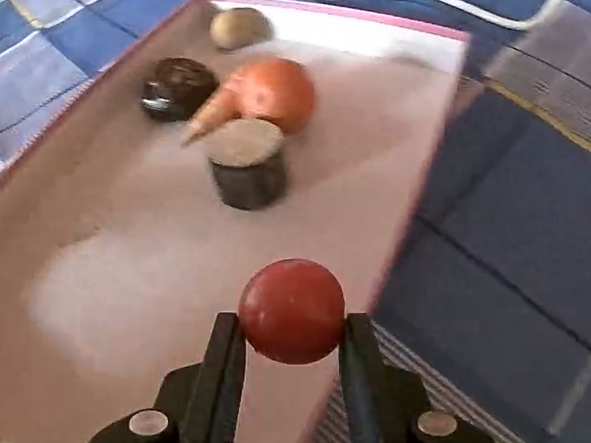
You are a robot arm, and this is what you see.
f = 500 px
Query: How wide is the small red fruit, so I know how far to open the claw?
Result: 0.025 m.
Query: I want to know how far the small red fruit is from the camera.
Result: 0.109 m.
